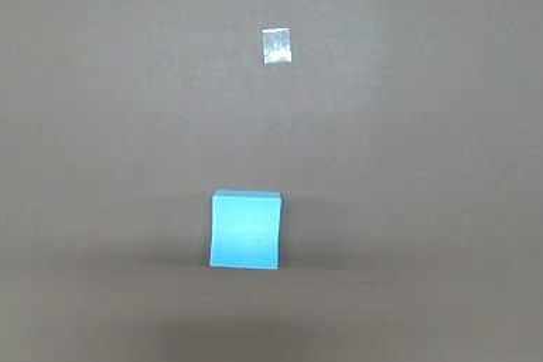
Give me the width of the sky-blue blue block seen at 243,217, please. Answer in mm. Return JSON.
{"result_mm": 56}
